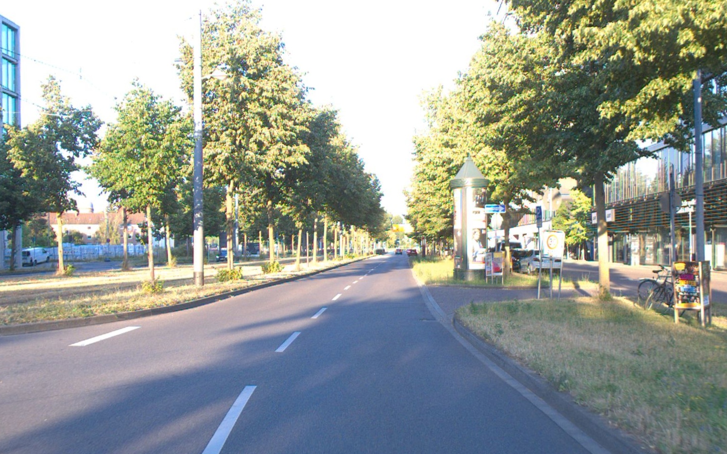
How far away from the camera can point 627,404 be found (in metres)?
7.00

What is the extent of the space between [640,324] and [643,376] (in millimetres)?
6674

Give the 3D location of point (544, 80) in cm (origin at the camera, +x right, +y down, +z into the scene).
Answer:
(493, -380, 2218)

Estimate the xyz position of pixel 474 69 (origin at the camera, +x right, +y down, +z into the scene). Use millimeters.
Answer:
(2971, -4028, 21913)

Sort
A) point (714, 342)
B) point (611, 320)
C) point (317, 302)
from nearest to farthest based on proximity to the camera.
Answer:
point (714, 342) → point (611, 320) → point (317, 302)

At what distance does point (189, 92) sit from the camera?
98.8ft

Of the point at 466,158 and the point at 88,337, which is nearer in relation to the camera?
the point at 88,337

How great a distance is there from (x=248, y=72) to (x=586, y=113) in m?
15.6

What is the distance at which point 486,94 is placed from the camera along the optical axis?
21.2m

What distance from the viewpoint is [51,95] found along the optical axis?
141 feet

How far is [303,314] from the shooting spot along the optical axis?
18.7 metres

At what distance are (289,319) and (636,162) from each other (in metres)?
8.88

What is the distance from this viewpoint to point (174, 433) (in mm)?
6619

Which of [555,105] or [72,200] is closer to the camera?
[555,105]

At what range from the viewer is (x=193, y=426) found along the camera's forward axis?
686 centimetres

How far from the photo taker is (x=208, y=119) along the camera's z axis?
31.1m

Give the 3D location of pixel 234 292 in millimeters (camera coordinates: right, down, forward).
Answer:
(-4013, 1951, 25129)

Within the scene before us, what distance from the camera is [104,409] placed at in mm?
7522

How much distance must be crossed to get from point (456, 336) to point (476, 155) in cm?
2535

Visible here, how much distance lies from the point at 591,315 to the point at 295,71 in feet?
68.0

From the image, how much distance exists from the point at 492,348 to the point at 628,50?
4.28m

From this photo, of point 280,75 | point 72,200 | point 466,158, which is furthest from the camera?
point 72,200

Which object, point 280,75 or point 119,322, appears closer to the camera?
point 119,322
